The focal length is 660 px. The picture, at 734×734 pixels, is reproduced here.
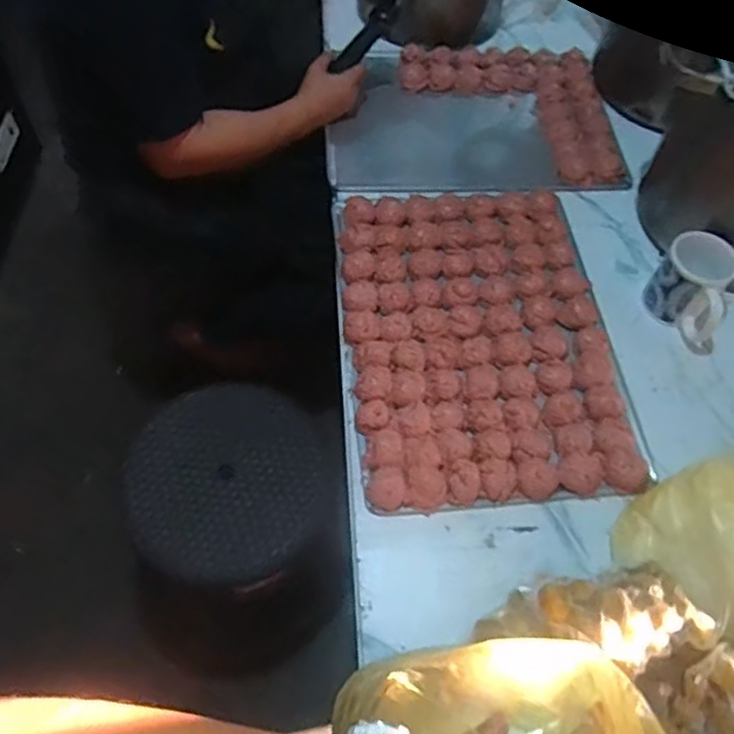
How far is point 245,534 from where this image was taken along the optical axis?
0.928m

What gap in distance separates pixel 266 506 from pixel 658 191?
0.704 meters

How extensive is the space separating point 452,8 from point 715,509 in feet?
2.909

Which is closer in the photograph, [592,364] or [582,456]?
[582,456]

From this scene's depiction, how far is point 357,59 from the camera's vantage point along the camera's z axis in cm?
96.9

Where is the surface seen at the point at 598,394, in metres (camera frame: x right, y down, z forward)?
(0.269, 0.032, 0.771)

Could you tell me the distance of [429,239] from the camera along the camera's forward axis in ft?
2.986

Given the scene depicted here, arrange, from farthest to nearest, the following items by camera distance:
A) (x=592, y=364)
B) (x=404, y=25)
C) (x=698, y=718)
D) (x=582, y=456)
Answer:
(x=404, y=25) > (x=592, y=364) > (x=582, y=456) > (x=698, y=718)

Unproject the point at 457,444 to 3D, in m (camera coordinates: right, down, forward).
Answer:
(0.100, 0.085, 0.731)

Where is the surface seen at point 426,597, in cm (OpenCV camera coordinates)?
(6.0, 23.3, 67.0)

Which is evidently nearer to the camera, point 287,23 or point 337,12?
point 337,12

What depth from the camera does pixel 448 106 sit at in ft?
3.461

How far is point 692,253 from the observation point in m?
0.795

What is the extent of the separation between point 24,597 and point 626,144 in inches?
54.50

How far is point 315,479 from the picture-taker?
3.170 ft

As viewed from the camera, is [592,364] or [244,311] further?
[244,311]

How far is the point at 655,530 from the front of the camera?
25.69 inches

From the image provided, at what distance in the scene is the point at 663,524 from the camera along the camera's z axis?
0.648m

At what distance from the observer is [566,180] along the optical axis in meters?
0.977

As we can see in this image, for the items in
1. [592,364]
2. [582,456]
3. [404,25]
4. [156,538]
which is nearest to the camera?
[582,456]

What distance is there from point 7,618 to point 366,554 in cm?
99.5

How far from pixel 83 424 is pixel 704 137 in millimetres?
1260

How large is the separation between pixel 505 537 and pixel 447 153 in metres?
0.595
